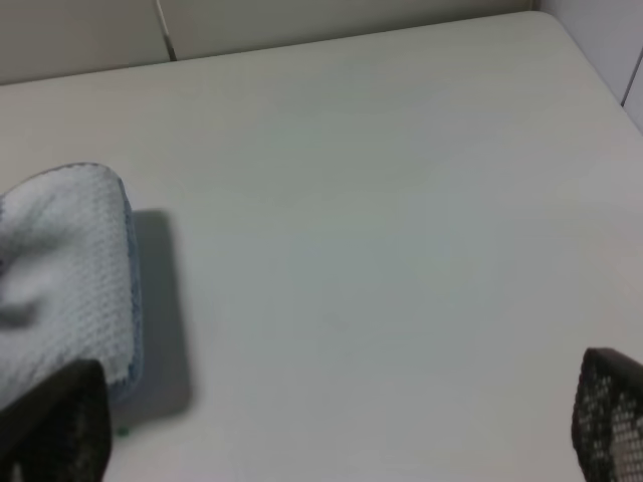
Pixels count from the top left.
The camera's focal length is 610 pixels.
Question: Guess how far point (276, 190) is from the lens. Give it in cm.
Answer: Around 52.1 centimeters.

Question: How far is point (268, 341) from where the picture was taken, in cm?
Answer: Around 42.7 centimeters.

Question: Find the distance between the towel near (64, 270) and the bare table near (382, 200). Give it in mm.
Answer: My estimate is 247 millimeters.

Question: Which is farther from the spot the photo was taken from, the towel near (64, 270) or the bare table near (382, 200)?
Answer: I'd go with the bare table.

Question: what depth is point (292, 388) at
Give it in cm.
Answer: Somewhere near 40.4 centimeters.

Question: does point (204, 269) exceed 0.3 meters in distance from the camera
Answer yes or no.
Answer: yes

